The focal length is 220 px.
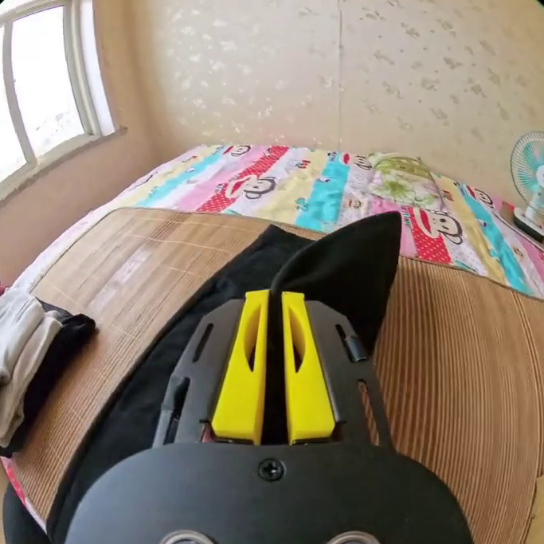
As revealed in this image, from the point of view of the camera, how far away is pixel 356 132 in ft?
3.471

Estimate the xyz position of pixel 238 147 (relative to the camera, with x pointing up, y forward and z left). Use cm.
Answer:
(78.5, 129.1, 20.4)

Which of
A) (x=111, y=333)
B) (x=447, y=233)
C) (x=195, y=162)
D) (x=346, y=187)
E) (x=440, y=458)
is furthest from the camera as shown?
(x=195, y=162)

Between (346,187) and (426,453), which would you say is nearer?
(426,453)

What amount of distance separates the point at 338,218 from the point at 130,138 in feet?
5.597

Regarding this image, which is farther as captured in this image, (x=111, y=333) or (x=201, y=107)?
(x=201, y=107)

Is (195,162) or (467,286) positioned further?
(195,162)

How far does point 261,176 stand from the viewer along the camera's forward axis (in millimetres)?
930

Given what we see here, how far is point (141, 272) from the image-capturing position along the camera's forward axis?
0.552 metres

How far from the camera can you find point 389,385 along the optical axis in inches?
12.25

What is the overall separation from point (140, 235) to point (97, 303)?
28.8 cm

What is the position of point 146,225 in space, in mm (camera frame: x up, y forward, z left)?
(178, 725, 447)

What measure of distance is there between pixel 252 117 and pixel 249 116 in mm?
22

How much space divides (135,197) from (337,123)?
111.6 centimetres

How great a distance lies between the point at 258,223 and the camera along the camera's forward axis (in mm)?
665

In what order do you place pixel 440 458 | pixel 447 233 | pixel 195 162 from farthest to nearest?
pixel 195 162, pixel 447 233, pixel 440 458

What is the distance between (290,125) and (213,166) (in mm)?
531

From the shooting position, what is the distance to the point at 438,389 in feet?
0.961

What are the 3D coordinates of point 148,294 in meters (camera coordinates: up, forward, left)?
(-0.049, 0.497, 0.304)

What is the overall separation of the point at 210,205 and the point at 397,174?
2.575ft

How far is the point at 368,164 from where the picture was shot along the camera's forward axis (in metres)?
1.004

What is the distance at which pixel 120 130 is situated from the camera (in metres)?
1.261

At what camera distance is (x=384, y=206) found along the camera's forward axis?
0.739 metres
